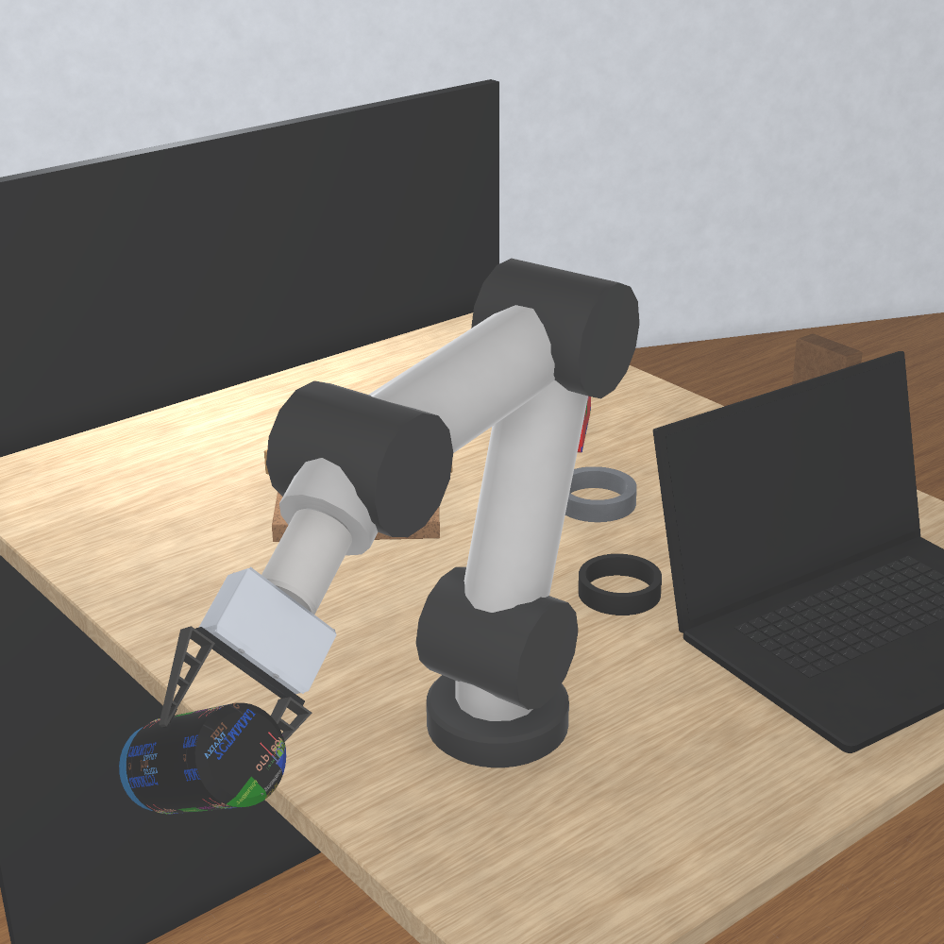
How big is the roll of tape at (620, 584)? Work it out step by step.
Actual size ~ 8.9 cm
Endpoints: (579, 584), (661, 584)
Size in the image = 661 - 579 = 82 px
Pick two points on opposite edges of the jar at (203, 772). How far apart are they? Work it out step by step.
Actual size ~ 6.9 cm
Endpoints: (197, 710), (207, 810)
Size in the image = sqrt((207 - 197)**2 + (810 - 710)**2) = 100 px
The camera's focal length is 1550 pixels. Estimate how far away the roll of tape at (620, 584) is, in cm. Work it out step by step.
Distance from the camera = focal length * actual size / size in the image = 1550 * 8.9 / 82 = 168.2 cm
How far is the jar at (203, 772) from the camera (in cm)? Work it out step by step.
Distance from the camera = focal length * actual size / size in the image = 1550 * 6.9 / 100 = 107.0 cm
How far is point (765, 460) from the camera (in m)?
1.65
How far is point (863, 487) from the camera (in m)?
1.74
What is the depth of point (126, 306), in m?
2.07
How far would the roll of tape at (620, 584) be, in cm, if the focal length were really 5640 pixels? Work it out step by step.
Distance from the camera = focal length * actual size / size in the image = 5640 * 8.9 / 82 = 612.1 cm
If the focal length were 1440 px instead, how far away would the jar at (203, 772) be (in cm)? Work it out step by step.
Distance from the camera = focal length * actual size / size in the image = 1440 * 6.9 / 100 = 99.4 cm
